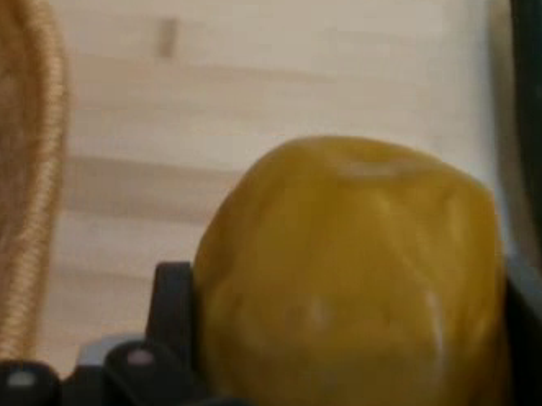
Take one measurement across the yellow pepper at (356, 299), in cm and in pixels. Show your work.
Actual size ~ 4.9 cm
Opposite edges: (197, 307), (502, 292)
Size in pixels = sqrt((502 - 197)**2 + (307 - 292)**2) = 305 px
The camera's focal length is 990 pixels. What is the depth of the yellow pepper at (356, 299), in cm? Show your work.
Depth = focal length * actual size / size in pixels = 990 * 4.9 / 305 = 15.9 cm
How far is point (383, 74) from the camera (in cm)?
41.1
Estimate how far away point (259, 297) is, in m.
0.153
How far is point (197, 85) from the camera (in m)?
0.417
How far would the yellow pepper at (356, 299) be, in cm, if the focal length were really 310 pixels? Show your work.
Depth = focal length * actual size / size in pixels = 310 * 4.9 / 305 = 5.0 cm
